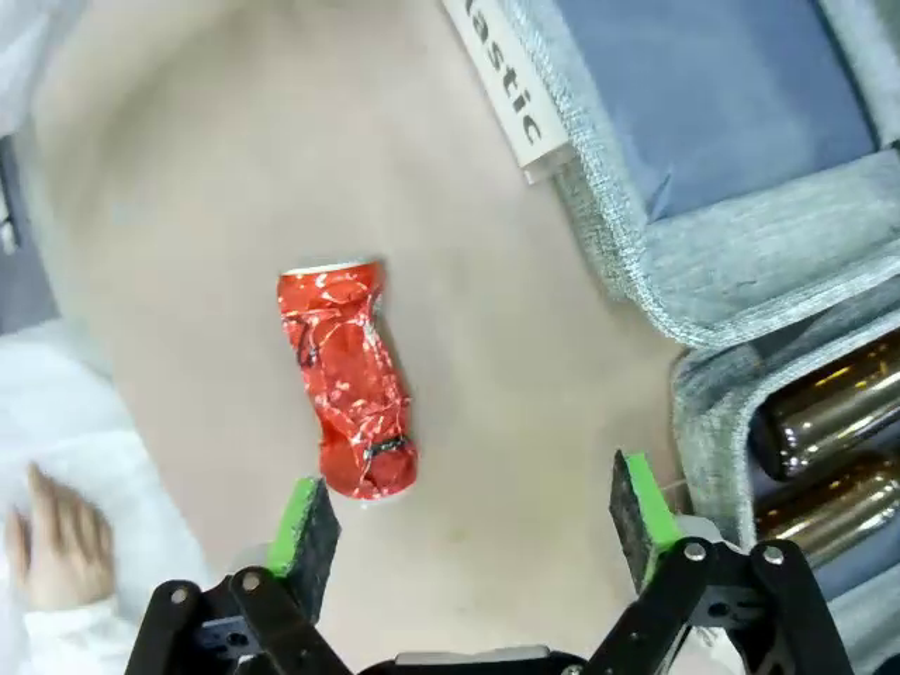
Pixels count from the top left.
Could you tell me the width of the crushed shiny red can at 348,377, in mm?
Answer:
About 48 millimeters, judging by the image.
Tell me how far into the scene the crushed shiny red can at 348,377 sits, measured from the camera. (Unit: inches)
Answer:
Around 9.4 inches.
